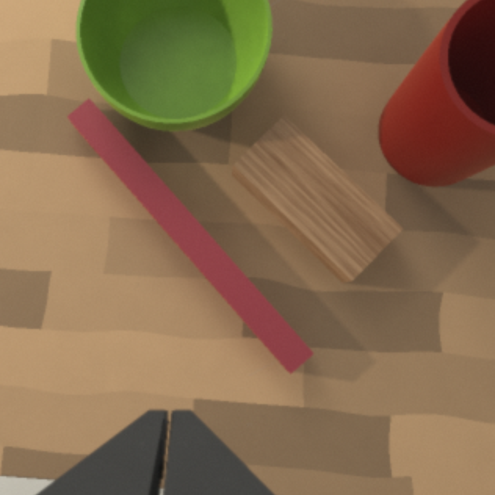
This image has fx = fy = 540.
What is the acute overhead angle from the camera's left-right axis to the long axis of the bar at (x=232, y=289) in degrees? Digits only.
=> 49
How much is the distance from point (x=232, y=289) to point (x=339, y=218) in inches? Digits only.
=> 3.9
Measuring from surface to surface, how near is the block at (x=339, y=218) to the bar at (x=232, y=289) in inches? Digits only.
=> 2.0
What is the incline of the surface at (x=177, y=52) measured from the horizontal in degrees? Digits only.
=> 0
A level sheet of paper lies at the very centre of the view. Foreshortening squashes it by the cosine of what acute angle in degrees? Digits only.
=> 8
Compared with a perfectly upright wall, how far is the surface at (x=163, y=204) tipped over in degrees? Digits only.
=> 90
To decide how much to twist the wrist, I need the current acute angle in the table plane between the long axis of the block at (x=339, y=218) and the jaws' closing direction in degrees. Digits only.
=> 45
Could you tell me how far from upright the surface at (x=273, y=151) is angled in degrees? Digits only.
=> 90
